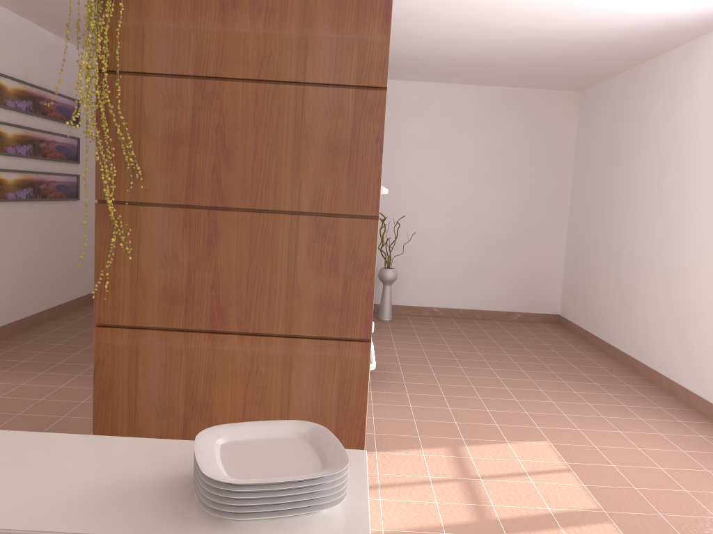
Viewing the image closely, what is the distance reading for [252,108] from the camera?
6.29ft

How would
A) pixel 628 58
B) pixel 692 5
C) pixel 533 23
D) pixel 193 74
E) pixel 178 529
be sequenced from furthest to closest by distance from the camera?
pixel 628 58, pixel 533 23, pixel 692 5, pixel 193 74, pixel 178 529

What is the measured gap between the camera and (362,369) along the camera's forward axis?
2.02 meters

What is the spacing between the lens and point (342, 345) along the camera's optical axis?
6.58 feet

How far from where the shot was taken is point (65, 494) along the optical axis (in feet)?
3.01

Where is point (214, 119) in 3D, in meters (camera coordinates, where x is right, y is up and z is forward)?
(-0.44, 0.46, 1.92)

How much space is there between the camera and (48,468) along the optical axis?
3.27 ft

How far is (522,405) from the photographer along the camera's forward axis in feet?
12.9

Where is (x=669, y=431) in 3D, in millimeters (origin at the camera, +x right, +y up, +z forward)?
(1837, -966, 3624)

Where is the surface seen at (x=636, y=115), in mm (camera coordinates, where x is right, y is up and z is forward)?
(2352, 1271, 5183)

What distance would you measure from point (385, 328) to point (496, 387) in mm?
1862

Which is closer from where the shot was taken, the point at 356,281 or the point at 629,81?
the point at 356,281

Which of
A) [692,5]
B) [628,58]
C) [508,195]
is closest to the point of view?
[692,5]

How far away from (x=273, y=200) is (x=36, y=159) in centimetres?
408

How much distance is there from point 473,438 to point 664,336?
2050mm

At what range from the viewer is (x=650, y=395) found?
4.32 meters

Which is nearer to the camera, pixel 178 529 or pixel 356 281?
pixel 178 529

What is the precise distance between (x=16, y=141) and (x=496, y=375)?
4122 mm

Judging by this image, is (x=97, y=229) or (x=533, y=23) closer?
(x=97, y=229)

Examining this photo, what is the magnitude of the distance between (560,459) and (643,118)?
10.6 feet

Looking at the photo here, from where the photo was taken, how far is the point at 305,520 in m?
0.89

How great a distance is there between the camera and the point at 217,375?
6.62 ft

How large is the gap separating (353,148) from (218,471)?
1.26m
